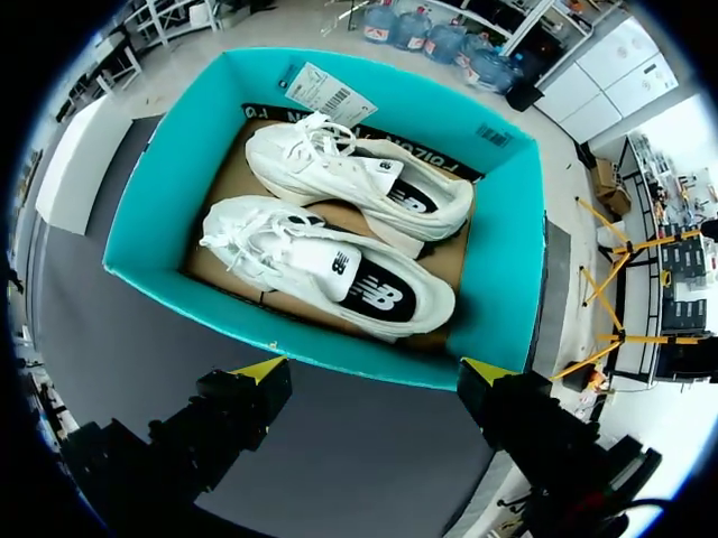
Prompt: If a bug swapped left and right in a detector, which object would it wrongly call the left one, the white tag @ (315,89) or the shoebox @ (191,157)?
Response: The white tag.

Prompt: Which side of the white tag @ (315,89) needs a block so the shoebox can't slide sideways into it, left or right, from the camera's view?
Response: Left.

